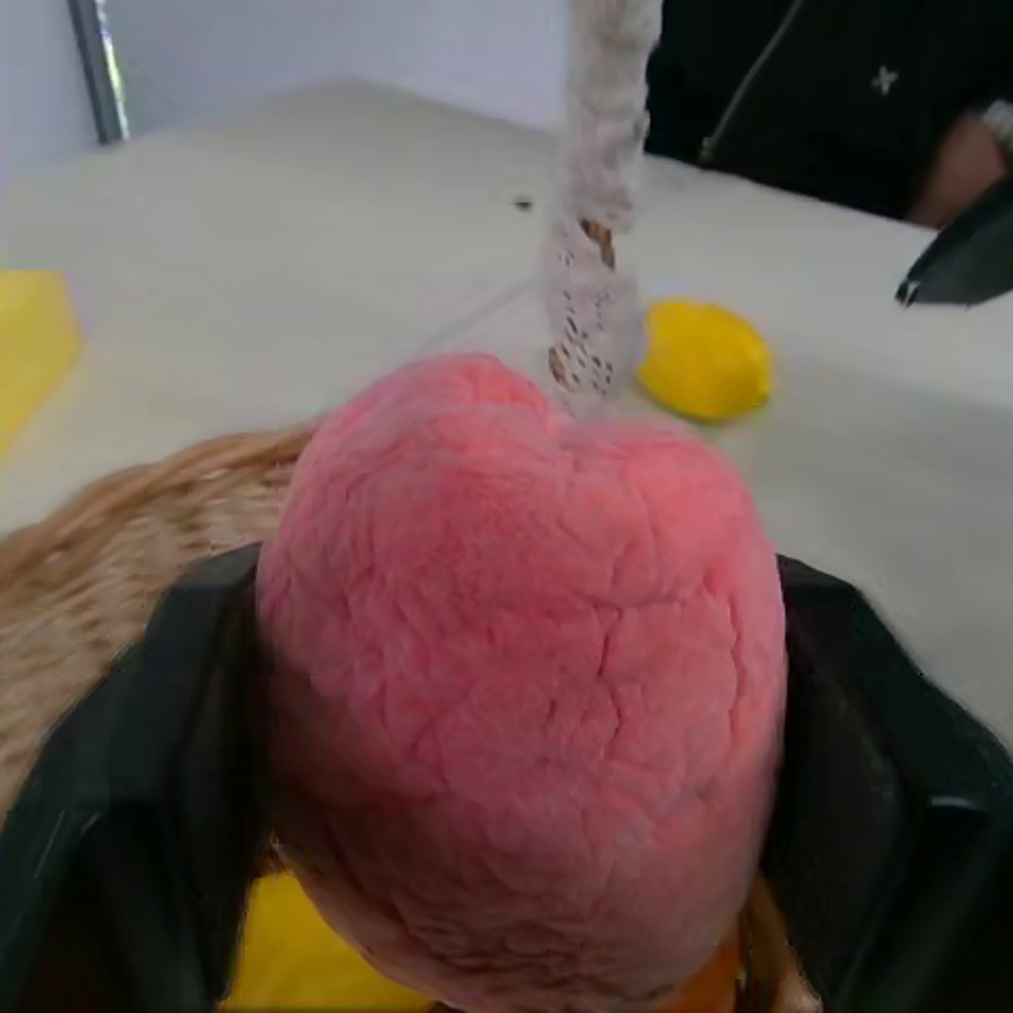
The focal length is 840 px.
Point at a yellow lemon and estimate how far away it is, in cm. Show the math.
Pixel: (708, 359)
Edges: (698, 420), (716, 305)
Span in the image = √((716 - 698)² + (420 - 305)²) = 116 px
Physical span ≈ 5.4 cm
Distance from the camera = focal length · physical span / span in the image = 840 · 5.4 / 116 = 39.1 cm
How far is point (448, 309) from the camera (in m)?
0.473
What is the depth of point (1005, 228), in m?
0.172
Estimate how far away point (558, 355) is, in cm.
20.1
